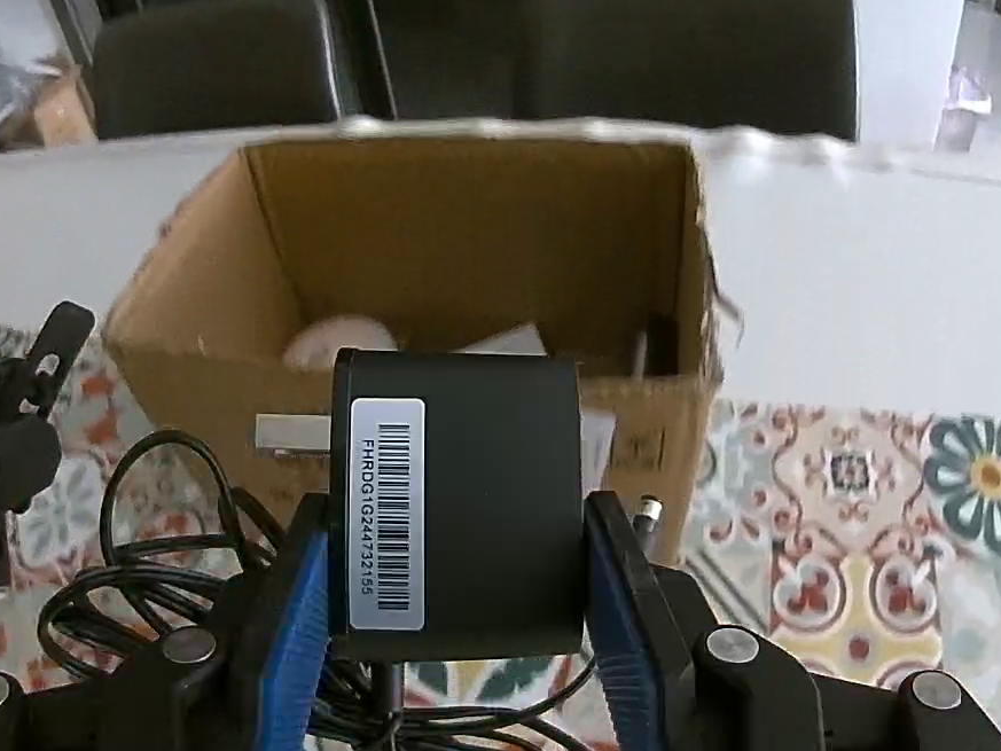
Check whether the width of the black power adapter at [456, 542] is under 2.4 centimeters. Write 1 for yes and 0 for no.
0
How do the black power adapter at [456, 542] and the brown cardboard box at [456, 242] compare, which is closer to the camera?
the black power adapter
